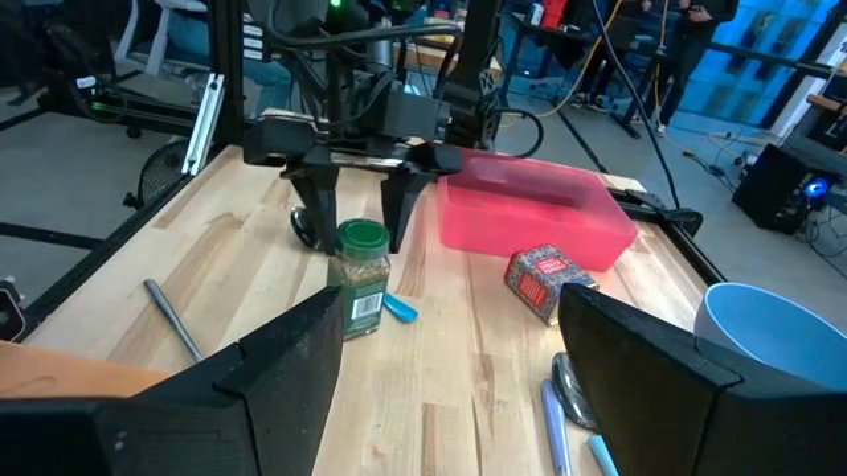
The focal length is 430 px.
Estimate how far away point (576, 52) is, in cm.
374.1
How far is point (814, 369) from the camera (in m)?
0.434
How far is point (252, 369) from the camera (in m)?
0.065
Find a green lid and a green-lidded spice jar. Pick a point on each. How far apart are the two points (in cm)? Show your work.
Green lid: at (363, 233), depth: about 35.3 cm
Green-lidded spice jar: at (360, 269), depth: about 34.8 cm
Gap across the image: about 2.9 cm
Depth gap = 35.3 - 34.8 = 0.5 cm
Distance = sqrt(gap across the image^2 + depth gap^2) = sqrt(2.9^2 + 0.5^2) = 2.9 cm
